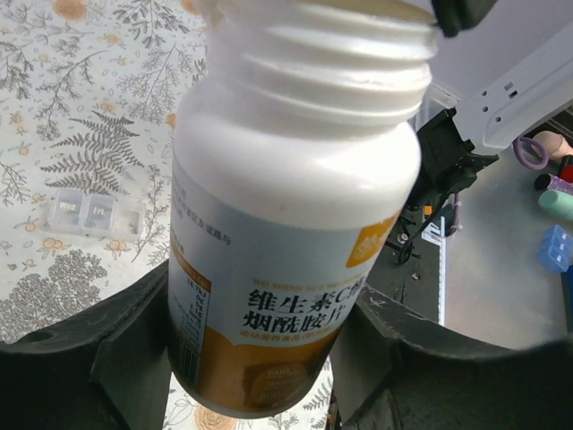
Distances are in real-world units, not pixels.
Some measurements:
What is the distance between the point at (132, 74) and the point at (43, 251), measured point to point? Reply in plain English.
About 25.8 cm.
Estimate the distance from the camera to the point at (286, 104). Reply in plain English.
Close to 6.4 cm.
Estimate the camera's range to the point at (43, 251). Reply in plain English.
Around 35.0 cm.
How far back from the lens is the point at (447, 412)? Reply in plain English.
About 5.8 cm.
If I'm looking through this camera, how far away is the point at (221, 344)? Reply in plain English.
Close to 9.3 cm.
